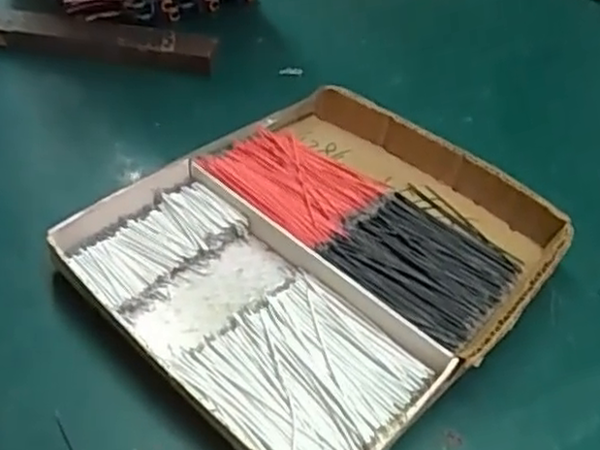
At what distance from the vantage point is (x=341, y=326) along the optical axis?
1.073 ft

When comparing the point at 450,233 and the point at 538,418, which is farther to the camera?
the point at 450,233

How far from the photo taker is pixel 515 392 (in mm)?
310

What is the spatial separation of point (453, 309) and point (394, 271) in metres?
0.035

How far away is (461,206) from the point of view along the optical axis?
386 millimetres

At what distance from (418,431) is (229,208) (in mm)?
152

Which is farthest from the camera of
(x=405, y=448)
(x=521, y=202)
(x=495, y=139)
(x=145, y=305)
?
(x=495, y=139)

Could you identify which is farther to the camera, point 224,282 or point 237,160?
point 237,160

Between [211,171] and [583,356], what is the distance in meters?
0.217

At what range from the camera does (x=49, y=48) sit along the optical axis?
0.493 metres

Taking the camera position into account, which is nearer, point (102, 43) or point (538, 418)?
point (538, 418)

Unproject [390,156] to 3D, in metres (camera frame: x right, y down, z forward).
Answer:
(0.056, -0.043, 0.419)

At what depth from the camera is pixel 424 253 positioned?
355mm

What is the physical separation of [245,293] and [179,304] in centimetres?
3.2

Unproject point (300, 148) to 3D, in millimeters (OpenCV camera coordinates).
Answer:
(0, -47, 414)

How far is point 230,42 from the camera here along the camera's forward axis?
1.648 feet

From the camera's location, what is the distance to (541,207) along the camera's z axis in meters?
0.360

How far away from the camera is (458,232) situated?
0.372 meters

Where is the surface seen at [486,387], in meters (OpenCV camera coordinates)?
(0.085, 0.073, 0.311)

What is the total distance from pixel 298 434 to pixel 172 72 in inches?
11.57

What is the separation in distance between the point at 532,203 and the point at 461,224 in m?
0.039

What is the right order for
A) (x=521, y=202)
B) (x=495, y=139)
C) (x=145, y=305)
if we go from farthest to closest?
(x=495, y=139)
(x=521, y=202)
(x=145, y=305)

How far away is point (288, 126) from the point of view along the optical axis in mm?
427
